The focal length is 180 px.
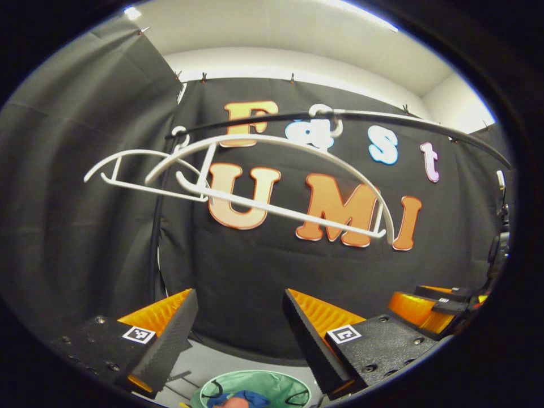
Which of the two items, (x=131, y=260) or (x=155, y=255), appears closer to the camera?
(x=131, y=260)

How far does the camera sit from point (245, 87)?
81.9 cm

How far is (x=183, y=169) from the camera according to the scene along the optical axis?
2.706 ft

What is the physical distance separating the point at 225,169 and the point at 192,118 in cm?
41.2

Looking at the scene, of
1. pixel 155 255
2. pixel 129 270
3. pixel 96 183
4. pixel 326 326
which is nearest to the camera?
pixel 326 326

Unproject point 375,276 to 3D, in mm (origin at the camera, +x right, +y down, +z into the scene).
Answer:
(533, 398, 731)

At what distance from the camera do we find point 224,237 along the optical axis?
2.608ft

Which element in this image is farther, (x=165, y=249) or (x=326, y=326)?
(x=165, y=249)

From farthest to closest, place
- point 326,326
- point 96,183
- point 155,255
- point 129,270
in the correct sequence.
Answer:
point 155,255 > point 129,270 > point 96,183 > point 326,326

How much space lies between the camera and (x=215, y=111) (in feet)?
2.67

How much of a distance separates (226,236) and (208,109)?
30.18 inches

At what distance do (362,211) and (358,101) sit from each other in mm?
705

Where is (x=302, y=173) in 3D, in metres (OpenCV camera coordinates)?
(0.136, -0.153, 0.781)

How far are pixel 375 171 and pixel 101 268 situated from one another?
49.62 inches

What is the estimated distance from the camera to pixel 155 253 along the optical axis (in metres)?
0.74

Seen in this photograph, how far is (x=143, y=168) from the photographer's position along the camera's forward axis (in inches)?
25.37

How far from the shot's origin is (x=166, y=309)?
0.323ft

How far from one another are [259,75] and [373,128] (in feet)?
2.44

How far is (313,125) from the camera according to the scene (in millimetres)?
788

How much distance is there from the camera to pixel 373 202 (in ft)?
2.48

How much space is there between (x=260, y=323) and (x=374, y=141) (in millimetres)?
1180

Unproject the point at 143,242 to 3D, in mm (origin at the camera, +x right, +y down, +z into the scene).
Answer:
(-594, 210, 677)

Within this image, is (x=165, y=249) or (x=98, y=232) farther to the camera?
(x=165, y=249)
